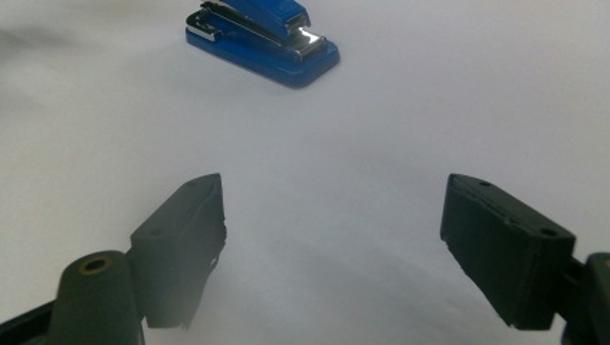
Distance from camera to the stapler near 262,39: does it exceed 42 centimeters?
nope
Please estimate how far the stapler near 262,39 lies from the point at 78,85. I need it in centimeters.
Best guess: 14.5 centimeters.
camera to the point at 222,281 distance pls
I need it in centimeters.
Close to 13.0 centimeters.
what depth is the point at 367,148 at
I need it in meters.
It's 0.169 meters away.
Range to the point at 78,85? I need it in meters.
It's 0.234 meters away.
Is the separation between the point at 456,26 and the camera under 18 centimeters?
nope
